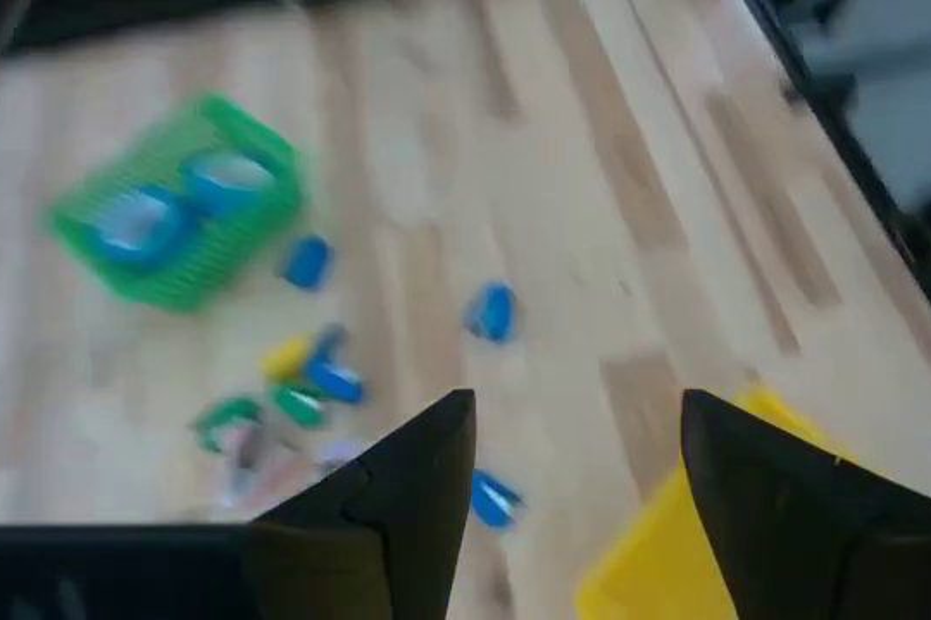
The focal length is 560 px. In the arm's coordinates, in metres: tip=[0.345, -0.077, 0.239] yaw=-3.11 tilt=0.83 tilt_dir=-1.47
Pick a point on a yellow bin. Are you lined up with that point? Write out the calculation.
Yellow bin: at (656, 579)
Spot straight below the gripper: (581, 540)
Offset right in the image ≈ 0.040 m
Offset up in the image ≈ -0.021 m
Image right, in the arm's axes = (cos(yaw), sin(yaw)) = (cos(-3.11), sin(-3.11)) = (-1.000, -0.032)
Image up, in the arm's axes = (-sin(yaw), cos(yaw)) = (0.032, -1.000)
Move = offset right · image right + offset up · image up = 0.040 · (-1.000, -0.032) + (-0.021) · (0.032, -1.000) = (-0.041, 0.020) m
Target = tip + move = (0.345, -0.077) + (-0.041, 0.020) = (0.304, -0.057) m
Distance to move = √((-0.041)² + 0.020²) = 0.046 m
Lined up (within 0.02 m)? 0.046 ≥ 0.02, so no
